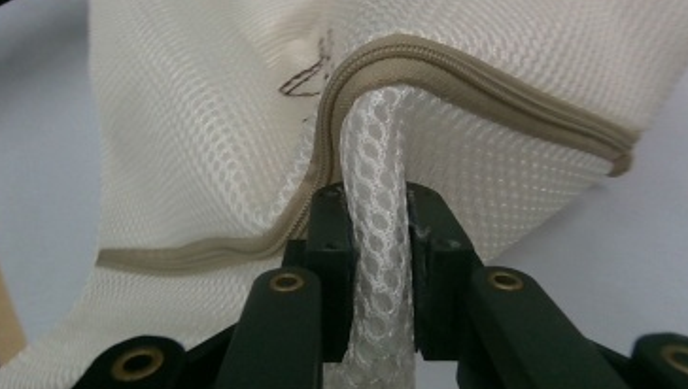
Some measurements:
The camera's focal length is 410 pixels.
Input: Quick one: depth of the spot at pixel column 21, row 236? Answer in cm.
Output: 26.0 centimetres
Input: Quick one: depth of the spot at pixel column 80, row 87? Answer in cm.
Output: 34.2 centimetres
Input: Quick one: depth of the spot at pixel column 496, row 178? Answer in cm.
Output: 12.1 centimetres
